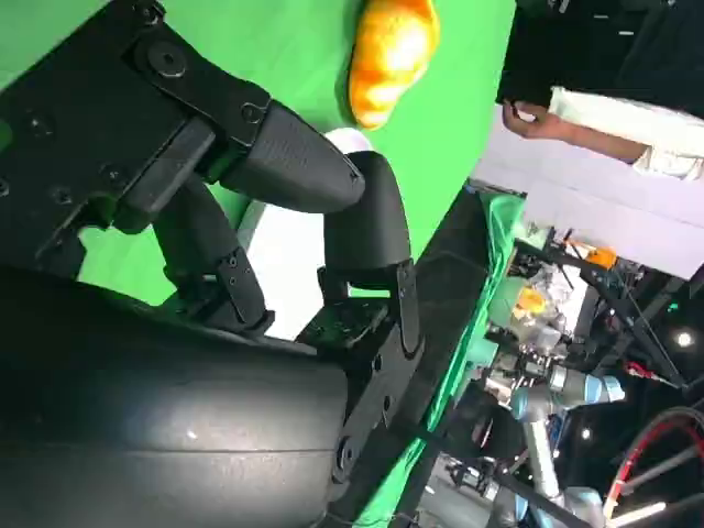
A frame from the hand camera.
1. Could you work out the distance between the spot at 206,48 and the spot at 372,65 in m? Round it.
0.13 meters
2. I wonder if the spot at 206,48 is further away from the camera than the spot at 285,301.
no
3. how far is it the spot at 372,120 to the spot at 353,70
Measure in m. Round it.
0.04 meters
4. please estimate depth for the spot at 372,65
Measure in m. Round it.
0.30 meters
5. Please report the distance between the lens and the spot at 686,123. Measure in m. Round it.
1.03 meters
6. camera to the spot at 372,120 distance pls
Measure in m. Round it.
0.34 meters
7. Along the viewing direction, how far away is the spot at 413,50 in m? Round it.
0.30 meters
